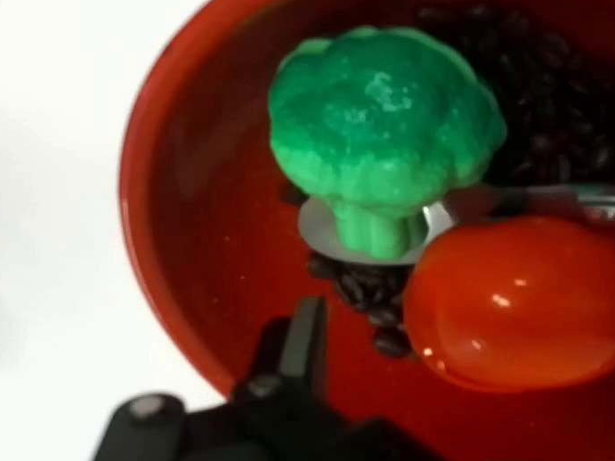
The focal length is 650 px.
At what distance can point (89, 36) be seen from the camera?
20.9 centimetres

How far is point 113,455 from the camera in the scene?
10.0cm

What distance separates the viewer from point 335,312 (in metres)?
0.217

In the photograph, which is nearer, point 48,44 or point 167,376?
point 48,44

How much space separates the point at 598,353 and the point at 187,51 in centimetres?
11.3

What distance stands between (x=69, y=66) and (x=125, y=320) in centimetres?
11.5

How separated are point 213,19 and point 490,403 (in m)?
0.138

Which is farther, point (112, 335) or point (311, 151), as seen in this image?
point (112, 335)

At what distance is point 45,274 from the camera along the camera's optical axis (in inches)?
11.23

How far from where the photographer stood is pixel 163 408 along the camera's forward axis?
0.109 m

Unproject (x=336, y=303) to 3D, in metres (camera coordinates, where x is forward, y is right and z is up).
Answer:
(0.217, 0.010, -0.024)

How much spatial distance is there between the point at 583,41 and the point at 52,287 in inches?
9.08

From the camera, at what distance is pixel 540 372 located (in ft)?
0.478

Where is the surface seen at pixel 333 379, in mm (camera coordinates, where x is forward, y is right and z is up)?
(210, 9, -48)

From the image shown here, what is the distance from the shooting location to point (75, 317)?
29.7cm

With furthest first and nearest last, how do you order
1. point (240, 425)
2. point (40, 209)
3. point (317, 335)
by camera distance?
point (40, 209) > point (317, 335) > point (240, 425)

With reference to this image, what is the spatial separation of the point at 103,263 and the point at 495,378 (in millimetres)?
174

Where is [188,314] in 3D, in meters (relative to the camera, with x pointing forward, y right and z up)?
(0.185, -0.033, -0.023)

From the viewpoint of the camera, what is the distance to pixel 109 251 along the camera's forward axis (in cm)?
26.5

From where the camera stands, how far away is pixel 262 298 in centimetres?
20.8

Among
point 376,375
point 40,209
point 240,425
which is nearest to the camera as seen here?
point 240,425

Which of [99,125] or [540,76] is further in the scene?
[99,125]
